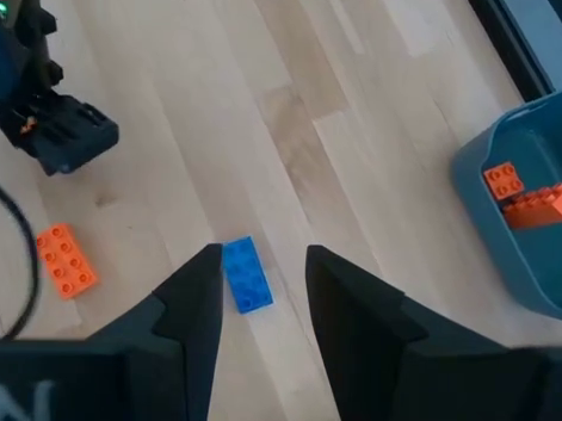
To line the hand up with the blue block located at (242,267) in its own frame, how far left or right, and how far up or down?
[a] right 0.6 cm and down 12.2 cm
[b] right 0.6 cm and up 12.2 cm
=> [a] right 0.6 cm and down 12.2 cm
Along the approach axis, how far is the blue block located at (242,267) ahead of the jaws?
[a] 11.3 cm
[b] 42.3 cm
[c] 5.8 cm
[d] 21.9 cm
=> [d] 21.9 cm
